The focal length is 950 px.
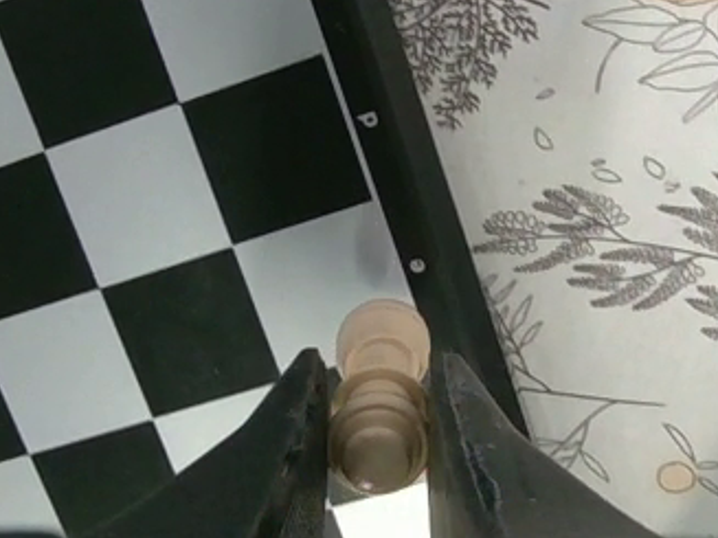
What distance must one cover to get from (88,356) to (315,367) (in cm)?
9.9

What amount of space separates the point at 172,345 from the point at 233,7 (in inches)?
2.89

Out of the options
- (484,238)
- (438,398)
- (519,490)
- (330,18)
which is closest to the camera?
(519,490)

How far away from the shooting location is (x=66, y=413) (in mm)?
217

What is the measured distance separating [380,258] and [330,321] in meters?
0.018

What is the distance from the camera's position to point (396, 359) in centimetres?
15.1

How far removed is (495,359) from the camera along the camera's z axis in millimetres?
203

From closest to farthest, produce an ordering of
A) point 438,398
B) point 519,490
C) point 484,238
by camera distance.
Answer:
point 519,490, point 438,398, point 484,238

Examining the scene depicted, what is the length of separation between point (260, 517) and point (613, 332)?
0.149 metres

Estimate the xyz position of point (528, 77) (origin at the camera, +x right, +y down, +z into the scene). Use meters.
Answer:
(0.036, -0.041, 0.203)

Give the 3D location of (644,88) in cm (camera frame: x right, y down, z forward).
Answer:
(6.1, -3.8, 20.0)

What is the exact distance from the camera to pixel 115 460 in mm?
218

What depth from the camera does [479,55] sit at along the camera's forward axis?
0.203 metres

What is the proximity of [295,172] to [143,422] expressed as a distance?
0.067 metres

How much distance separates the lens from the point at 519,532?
2.95 inches

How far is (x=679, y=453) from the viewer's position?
220 mm

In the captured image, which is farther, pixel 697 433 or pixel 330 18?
pixel 697 433

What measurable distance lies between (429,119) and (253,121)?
0.128 feet

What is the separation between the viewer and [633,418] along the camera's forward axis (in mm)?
219

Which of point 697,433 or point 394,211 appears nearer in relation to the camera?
point 394,211

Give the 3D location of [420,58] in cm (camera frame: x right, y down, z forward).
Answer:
(1.3, -4.6, 20.4)

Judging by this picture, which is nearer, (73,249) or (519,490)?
(519,490)

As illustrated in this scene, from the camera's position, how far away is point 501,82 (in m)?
0.203
